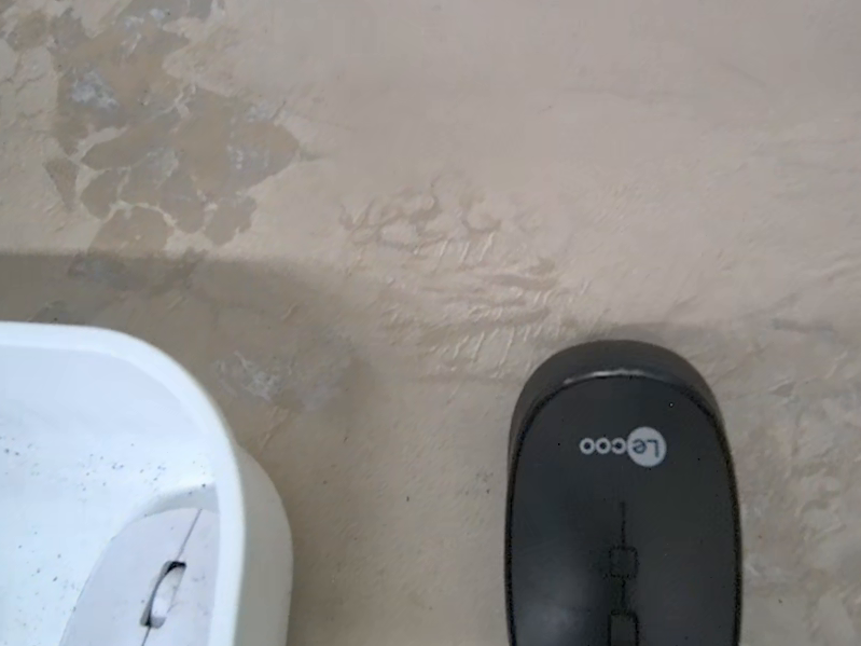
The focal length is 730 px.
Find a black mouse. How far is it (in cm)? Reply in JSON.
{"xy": [624, 536], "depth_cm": 17.9}
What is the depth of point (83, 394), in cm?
20.3
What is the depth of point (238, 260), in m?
0.255
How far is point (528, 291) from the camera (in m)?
0.233
